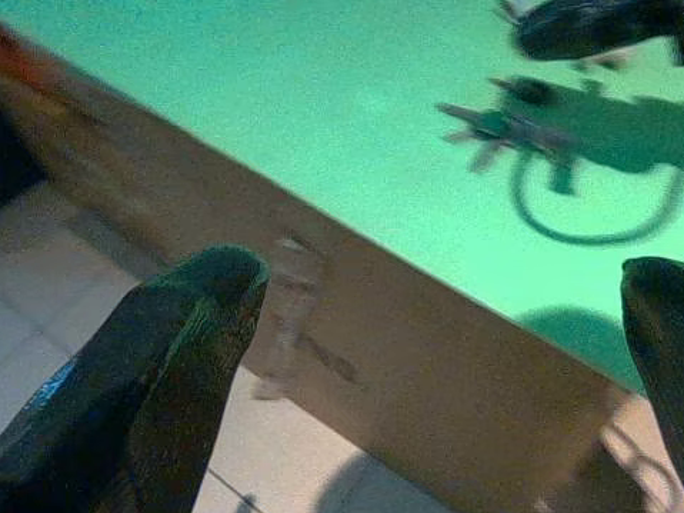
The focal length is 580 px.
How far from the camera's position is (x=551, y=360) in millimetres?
272

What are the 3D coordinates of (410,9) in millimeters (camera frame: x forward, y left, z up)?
(418, -51, 184)

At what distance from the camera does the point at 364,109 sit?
1.157ft

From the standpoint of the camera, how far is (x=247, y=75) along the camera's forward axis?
374 mm

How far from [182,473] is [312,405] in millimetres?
689

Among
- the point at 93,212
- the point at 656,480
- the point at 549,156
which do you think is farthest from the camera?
the point at 93,212

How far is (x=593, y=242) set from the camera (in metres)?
0.290

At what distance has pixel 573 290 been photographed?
0.274 m

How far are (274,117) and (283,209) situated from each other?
0.192 ft

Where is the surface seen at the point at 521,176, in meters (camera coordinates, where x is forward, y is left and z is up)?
(0.317, -0.102, 0.045)

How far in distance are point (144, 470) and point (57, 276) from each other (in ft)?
3.085

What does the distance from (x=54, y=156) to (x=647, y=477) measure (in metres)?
0.926

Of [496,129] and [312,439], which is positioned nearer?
[496,129]

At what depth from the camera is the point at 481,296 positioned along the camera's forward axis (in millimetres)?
275

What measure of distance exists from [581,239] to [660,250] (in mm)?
41

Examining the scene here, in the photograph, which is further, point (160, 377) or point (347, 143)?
point (347, 143)

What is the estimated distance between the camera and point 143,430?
0.214ft

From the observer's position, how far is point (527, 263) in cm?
28.4

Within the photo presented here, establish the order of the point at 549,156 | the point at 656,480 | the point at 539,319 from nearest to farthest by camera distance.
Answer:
the point at 539,319 → the point at 549,156 → the point at 656,480

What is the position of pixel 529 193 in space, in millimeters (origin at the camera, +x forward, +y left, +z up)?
(309, -103, 34)

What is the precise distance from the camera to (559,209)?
0.993 ft

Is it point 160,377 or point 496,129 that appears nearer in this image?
point 160,377

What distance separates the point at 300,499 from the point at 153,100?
0.561 meters
